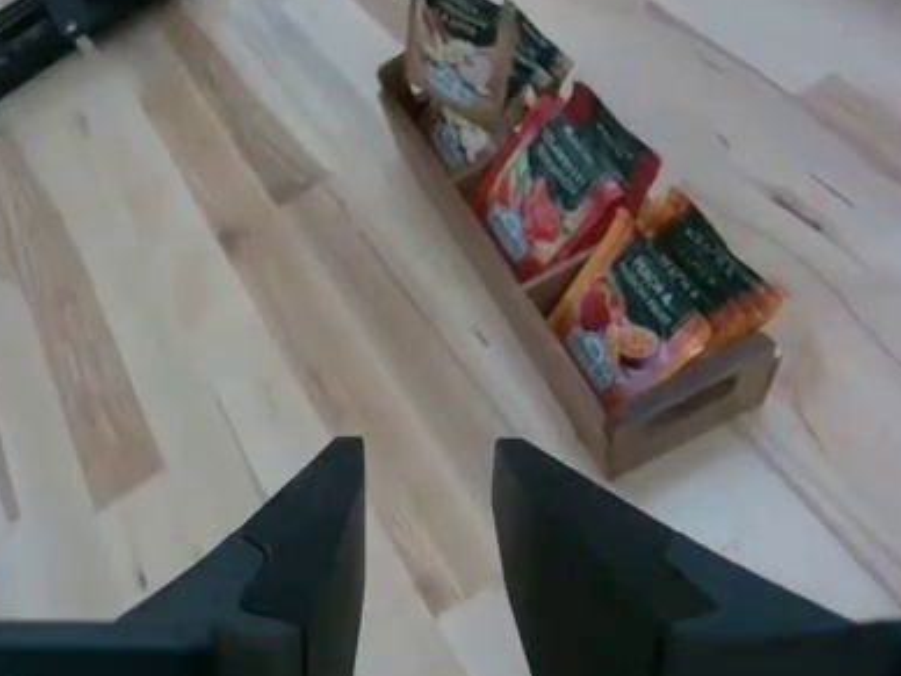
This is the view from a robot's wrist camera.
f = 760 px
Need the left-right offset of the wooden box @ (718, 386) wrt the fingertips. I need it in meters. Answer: 0.128 m to the right
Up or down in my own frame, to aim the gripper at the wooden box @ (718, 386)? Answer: down
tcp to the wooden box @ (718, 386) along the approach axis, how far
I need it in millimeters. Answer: 169 mm
